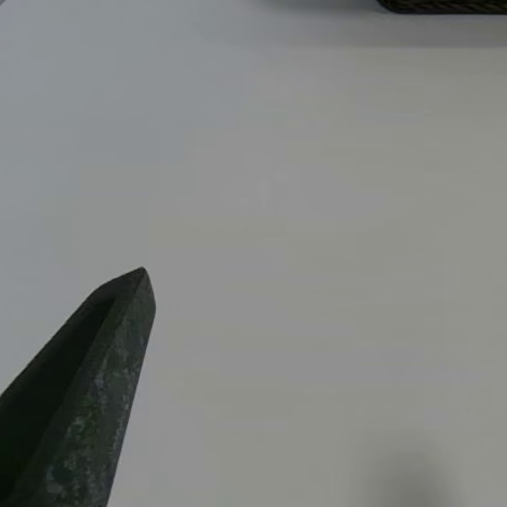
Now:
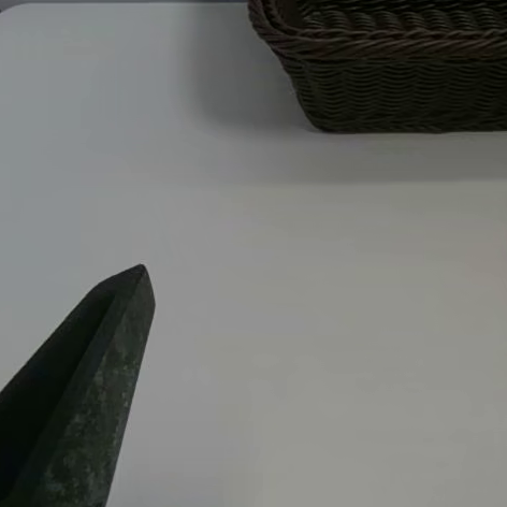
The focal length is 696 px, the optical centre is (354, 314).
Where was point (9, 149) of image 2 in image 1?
[54, 27]
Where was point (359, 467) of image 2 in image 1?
[445, 277]
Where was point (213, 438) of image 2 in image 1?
[253, 246]
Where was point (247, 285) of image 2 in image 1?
[306, 121]
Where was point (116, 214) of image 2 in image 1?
[161, 70]
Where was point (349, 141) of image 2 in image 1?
[425, 20]
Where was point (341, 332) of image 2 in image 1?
[418, 158]
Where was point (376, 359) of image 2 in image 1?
[464, 181]
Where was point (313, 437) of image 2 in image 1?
[383, 248]
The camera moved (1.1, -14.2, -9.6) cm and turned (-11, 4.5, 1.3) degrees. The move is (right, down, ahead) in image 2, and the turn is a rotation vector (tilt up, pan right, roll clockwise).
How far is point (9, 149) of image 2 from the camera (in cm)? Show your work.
Match in image 1: (54, 27)
Lens distortion: small
Without the rotation = (54, 27) rotated by (11, -4.5, -1.3) degrees = (-60, -153)
Disparity in y = -153 - 149 = -302 px
Pixels from centre = -153 - 314 = -467 px
Depth = (focal length × move down - pixels from centre × move ahead) / disparity = (696 × (-14.2) - (-467) × (-9.6)) / (-302) = (-9883.2 - 4483.2) / (-302) = -14366.4 / (-302) = 47.6 cm
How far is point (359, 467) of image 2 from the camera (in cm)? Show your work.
Match in image 1: (445, 277)
Lens distortion: small
Without the rotation = (445, 277) rotated by (11, -4.5, -1.3) degrees = (389, 139)
Disparity in y = 139 - 467 = -328 px
Pixels from centre = 139 - 314 = -175 px
Depth = (focal length × move down - pixels from centre × move ahead) / disparity = (696 × (-14.2) - (-175) × (-9.6)) / (-328) = (-9883.2 - 1680) / (-328) = -11563.2 / (-328) = 35.3 cm
